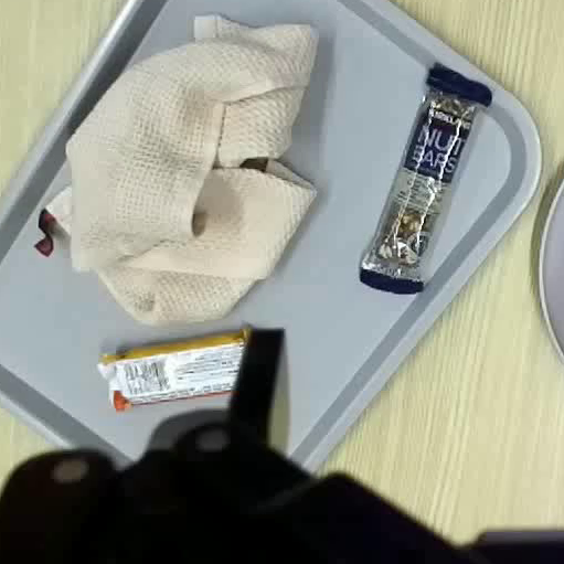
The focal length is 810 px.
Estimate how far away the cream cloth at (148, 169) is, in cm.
54.7
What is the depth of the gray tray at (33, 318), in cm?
57.5
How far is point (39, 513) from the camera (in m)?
0.10
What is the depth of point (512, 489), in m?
0.61
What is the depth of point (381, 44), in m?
0.55
